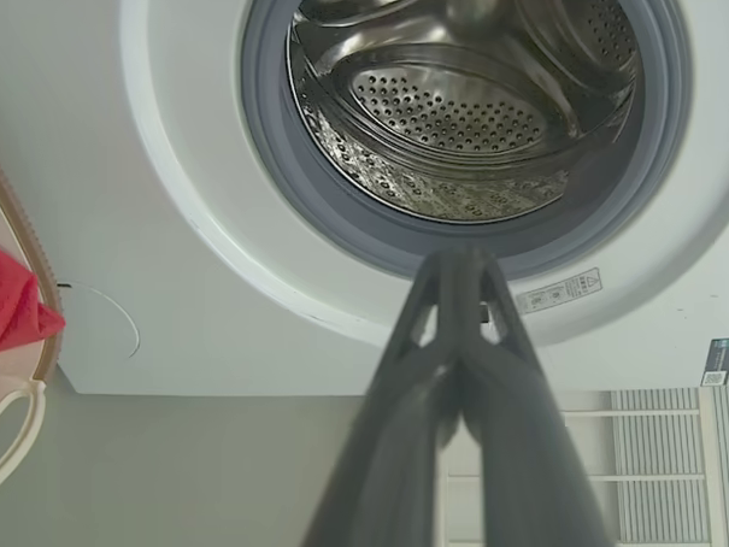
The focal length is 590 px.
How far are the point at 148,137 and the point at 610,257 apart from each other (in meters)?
0.40

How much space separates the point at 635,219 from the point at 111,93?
1.405 ft

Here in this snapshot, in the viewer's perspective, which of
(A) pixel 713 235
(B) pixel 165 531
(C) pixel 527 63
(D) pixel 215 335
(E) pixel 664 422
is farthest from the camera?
(E) pixel 664 422

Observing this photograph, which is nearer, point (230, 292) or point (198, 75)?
point (198, 75)

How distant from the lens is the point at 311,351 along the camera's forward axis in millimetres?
617

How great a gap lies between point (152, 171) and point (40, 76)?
0.335 feet

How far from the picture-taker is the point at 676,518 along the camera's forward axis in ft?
5.82

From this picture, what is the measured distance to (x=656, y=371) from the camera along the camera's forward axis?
21.78 inches

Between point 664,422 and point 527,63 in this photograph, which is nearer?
point 527,63

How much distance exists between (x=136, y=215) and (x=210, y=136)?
0.10 metres

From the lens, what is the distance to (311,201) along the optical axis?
528mm

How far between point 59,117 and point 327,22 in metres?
0.41

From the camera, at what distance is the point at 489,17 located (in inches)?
29.79

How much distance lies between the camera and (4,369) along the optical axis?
0.52 meters

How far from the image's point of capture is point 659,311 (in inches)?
19.96

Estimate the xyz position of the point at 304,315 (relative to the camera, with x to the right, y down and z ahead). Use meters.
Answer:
(-0.056, 0.038, 0.588)

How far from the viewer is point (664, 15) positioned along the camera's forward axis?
0.37m

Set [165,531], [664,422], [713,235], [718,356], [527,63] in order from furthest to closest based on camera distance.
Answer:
[664,422] > [165,531] > [527,63] > [718,356] > [713,235]

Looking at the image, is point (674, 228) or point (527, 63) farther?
point (527, 63)

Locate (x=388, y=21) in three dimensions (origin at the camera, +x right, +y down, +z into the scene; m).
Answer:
(0.029, -0.340, 0.780)

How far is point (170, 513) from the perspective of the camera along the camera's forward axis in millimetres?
948

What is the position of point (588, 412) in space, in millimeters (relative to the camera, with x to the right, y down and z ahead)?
(666, 424, 1728)

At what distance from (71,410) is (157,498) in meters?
0.23
